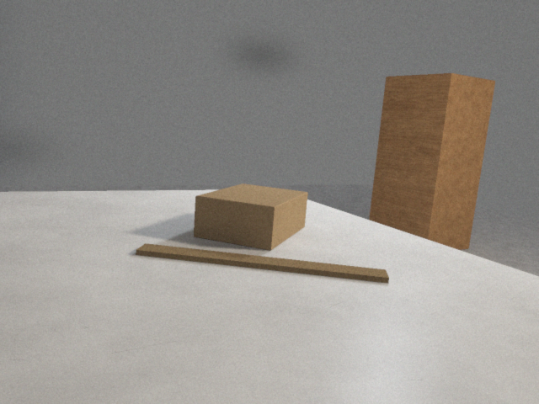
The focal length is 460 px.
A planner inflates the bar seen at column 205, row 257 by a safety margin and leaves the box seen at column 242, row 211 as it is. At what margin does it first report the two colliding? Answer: 31 millimetres
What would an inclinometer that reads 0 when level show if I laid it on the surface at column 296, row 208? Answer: 90°
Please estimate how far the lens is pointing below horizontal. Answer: 10°
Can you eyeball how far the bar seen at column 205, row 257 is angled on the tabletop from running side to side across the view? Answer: 7°
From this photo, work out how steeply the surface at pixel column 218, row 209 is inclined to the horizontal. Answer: 90°
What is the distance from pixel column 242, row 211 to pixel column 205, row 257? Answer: 65 millimetres
